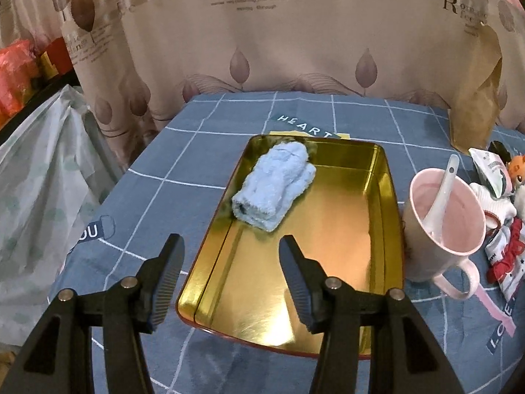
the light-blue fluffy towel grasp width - 0.06 metres
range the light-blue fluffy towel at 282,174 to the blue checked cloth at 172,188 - 0.16 metres
